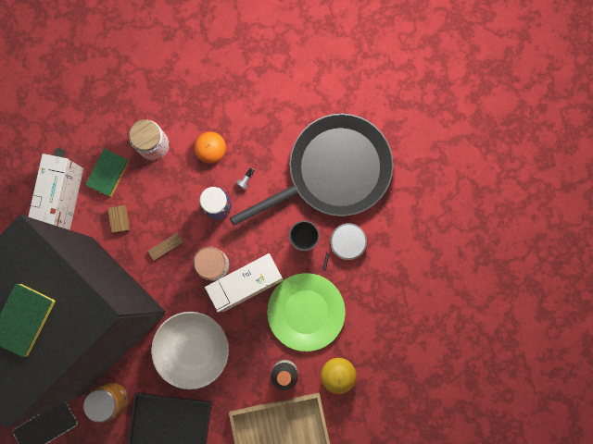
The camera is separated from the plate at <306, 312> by 2.21 meters.
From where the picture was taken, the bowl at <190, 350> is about 2.20 meters away.
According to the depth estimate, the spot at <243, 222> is 2.23 meters from the camera.
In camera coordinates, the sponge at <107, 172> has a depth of 2.21 meters.
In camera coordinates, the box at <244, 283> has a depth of 2.01 meters.
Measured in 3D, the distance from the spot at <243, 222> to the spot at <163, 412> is 0.48 meters.
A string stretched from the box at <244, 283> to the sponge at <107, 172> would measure 0.46 meters.
